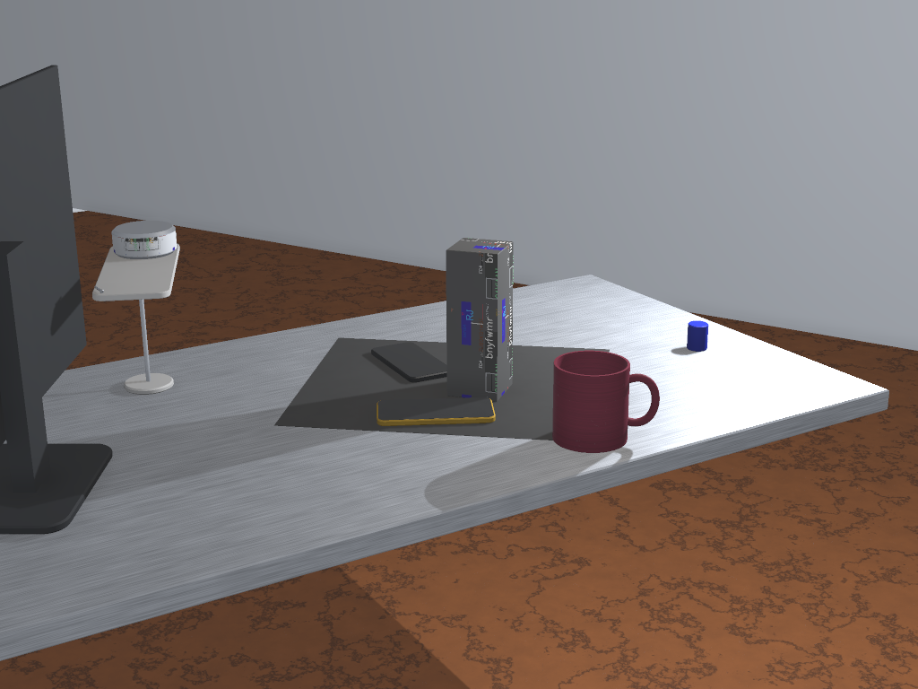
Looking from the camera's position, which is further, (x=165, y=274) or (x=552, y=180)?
(x=552, y=180)

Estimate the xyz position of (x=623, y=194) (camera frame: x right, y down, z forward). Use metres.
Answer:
(0.574, -0.524, 4.568)

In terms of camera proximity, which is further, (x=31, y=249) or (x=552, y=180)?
(x=552, y=180)

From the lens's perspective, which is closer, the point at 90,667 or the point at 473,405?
the point at 473,405

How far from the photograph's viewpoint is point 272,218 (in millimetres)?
5480

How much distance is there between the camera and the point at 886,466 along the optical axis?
3.329m

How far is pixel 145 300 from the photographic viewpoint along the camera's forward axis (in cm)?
472.2

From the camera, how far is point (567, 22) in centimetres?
450.3

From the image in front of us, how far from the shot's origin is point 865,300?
13.808 feet

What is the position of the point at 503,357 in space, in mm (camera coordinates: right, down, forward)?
(58, 17, 1723)

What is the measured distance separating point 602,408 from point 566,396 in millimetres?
46

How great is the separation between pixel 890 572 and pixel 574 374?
5.139ft

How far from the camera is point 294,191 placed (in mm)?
5373

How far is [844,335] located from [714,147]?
74.9cm

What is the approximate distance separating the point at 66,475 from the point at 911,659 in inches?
67.18

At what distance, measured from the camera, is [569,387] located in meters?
1.542

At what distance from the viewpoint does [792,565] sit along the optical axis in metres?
2.840
